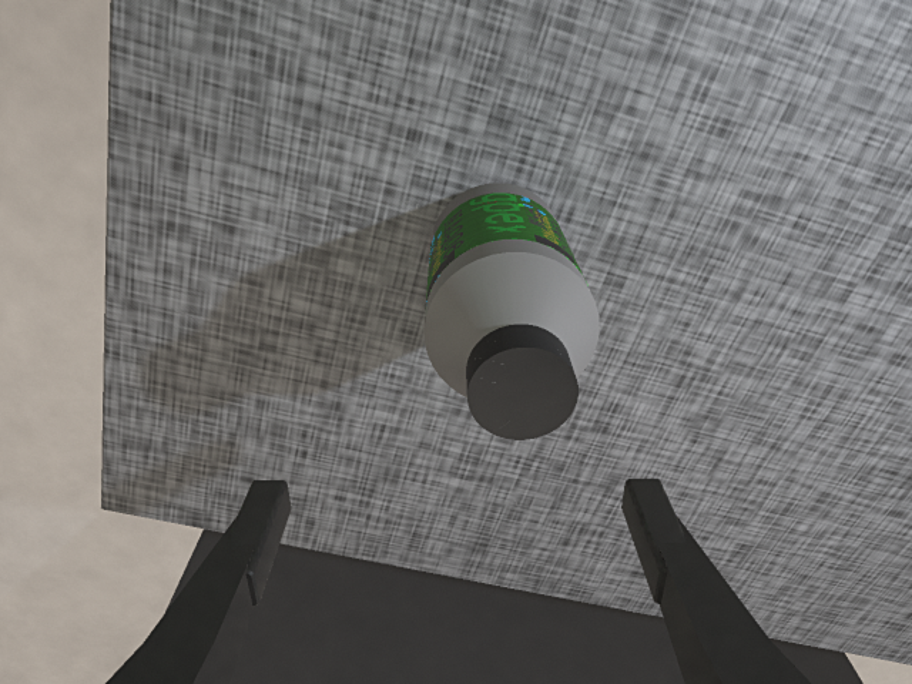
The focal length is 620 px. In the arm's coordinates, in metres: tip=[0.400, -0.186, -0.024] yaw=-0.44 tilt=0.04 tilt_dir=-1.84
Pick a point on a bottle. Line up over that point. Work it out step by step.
Bottle: pixel (508, 311)
Spot straight below the gripper: (454, 390)
Offset right in the picture ≈ 0.015 m
Offset up in the picture ≈ 0.037 m
Picture right, in the arm's axes = (cos(yaw), sin(yaw)) = (cos(-0.44), sin(-0.44)) = (0.905, -0.426)
Picture up, in the arm's axes = (-sin(yaw), cos(yaw)) = (0.426, 0.905)
Move = offset right × picture right + offset up × picture up = 0.015 × (0.905, -0.426) + 0.037 × (0.426, 0.905) = (0.029, 0.027) m
Goal = tip + move = (0.400, -0.186) + (0.029, 0.027) = (0.429, -0.159) m
Distance to move = √(0.029² + 0.027²) = 0.040 m
Lined up before the move (within 0.02 m)? 0.040 ≥ 0.02, so no
